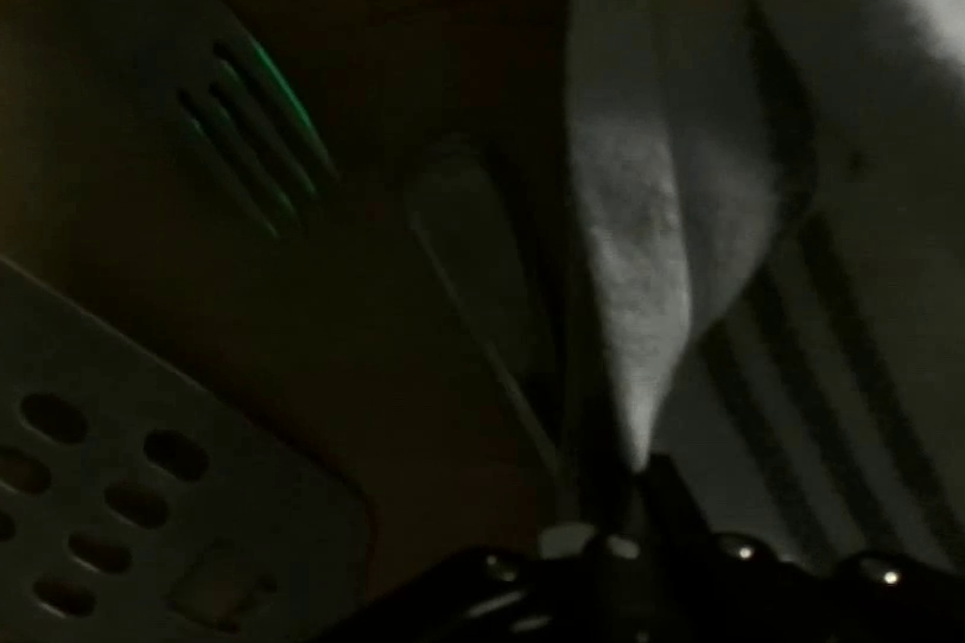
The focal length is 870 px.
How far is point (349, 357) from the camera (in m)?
0.20
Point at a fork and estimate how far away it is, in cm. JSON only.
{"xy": [200, 71], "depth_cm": 17.5}
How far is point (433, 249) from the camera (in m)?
0.19
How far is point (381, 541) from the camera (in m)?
0.21
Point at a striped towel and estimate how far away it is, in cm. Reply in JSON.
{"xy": [864, 427], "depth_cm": 16.4}
